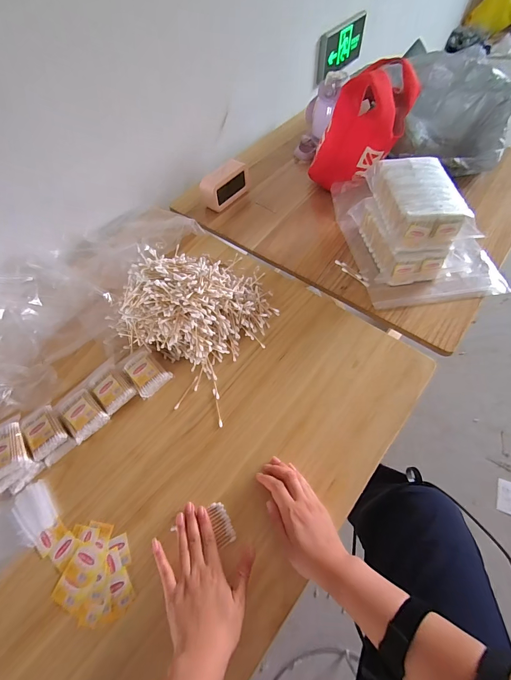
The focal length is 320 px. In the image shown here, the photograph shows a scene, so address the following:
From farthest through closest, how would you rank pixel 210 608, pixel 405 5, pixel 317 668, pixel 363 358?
1. pixel 405 5
2. pixel 317 668
3. pixel 363 358
4. pixel 210 608

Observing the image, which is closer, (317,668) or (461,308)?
(461,308)

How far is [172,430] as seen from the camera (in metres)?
0.554

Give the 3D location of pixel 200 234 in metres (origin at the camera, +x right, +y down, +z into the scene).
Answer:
(-0.133, -0.256, 0.786)

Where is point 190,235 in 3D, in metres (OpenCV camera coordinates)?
(-0.154, -0.250, 0.776)

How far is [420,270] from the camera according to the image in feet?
2.178

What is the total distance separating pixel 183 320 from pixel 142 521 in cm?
31.7

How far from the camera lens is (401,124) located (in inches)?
30.94

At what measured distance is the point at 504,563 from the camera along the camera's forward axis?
88.9 centimetres

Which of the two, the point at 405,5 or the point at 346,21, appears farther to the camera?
the point at 405,5

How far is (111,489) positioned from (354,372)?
1.466ft

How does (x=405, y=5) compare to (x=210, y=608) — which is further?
(x=405, y=5)

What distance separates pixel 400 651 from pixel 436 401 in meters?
0.910

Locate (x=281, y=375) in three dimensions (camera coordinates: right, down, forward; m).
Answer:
(0.047, 0.063, 0.587)

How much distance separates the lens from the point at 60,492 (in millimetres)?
514

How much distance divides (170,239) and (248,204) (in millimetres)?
266

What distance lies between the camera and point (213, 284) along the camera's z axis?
0.576 metres

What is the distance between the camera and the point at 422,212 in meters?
0.579

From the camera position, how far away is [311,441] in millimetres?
526

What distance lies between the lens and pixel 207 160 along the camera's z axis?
987 millimetres

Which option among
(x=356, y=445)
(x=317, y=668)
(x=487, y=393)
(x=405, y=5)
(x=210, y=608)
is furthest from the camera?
(x=405, y=5)

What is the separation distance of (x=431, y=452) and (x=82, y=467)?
0.997 metres

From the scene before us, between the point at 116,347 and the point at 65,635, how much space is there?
42.0cm
